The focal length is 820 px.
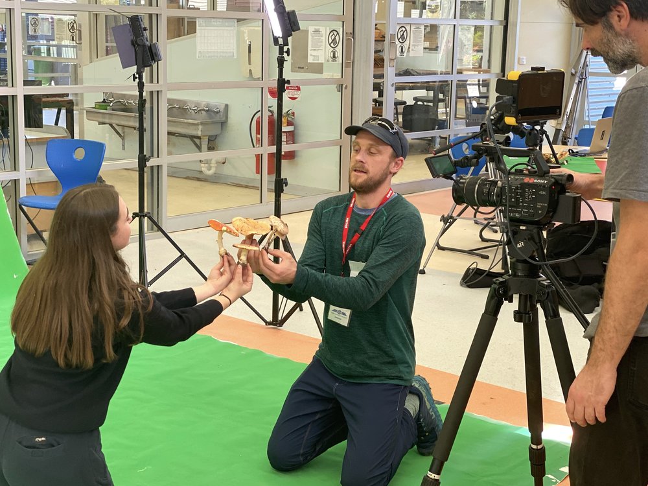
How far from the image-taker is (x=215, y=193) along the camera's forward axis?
7.12 metres

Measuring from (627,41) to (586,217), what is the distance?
5619 mm

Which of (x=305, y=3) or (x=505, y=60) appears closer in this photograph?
(x=305, y=3)

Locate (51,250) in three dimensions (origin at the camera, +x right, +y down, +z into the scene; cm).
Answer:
(-69, 2, 208)

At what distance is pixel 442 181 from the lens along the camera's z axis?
9172 millimetres

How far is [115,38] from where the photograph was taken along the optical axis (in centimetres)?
460

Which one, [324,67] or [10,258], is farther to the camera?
[324,67]

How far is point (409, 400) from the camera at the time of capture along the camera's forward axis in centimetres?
291

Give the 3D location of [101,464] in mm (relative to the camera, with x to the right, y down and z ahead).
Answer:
(-575, 574, 2111)

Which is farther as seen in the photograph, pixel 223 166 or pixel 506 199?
pixel 223 166

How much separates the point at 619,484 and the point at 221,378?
7.24 feet

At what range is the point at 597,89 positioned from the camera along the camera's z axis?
35.2ft

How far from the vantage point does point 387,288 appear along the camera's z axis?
2.73 meters

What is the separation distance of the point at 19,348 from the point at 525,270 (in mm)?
1366

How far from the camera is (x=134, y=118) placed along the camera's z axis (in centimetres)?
634

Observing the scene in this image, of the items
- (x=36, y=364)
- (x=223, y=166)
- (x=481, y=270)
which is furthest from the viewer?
(x=223, y=166)

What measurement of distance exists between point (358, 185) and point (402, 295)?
0.42 metres

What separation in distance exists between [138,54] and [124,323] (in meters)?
2.90

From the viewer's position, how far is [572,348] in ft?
13.9

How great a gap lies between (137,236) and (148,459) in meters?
3.77

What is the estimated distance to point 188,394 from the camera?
3562mm

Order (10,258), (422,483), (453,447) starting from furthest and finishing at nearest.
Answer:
(10,258) → (453,447) → (422,483)

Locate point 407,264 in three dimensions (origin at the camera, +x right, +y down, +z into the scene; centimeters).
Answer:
(28, 7, 278)
